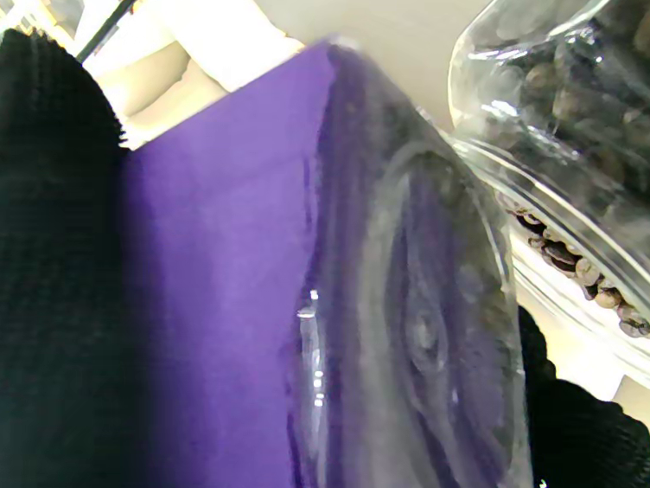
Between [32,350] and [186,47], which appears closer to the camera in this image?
[32,350]

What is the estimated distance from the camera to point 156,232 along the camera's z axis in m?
0.061

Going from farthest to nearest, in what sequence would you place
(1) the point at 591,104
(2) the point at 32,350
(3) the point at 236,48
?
(3) the point at 236,48 → (1) the point at 591,104 → (2) the point at 32,350

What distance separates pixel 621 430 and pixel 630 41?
0.078m

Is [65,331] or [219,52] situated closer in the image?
[65,331]

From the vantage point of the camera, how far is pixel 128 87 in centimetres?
94.7

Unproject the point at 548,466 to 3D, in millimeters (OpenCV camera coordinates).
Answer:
(50, 50, 103)

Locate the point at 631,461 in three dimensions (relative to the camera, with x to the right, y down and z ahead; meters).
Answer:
(0.066, 0.047, 0.100)

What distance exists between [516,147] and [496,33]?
28mm

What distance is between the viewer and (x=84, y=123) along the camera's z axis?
6.3 cm

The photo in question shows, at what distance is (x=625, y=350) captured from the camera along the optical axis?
127 mm

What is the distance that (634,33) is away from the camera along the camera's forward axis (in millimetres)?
88

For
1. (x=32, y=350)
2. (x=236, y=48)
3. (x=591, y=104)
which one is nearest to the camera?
(x=32, y=350)

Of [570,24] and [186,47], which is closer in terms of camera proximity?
[570,24]

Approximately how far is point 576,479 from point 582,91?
0.262 feet

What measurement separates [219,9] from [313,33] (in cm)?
27.2

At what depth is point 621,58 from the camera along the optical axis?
0.292 ft

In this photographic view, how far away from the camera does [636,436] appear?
10.3cm

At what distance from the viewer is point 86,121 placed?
0.063 m

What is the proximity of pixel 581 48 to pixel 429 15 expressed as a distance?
392 millimetres

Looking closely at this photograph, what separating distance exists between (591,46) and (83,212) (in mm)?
91

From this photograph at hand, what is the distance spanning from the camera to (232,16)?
3.176ft

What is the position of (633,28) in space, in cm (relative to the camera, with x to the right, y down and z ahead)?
(5.4, -3.7, 8.8)
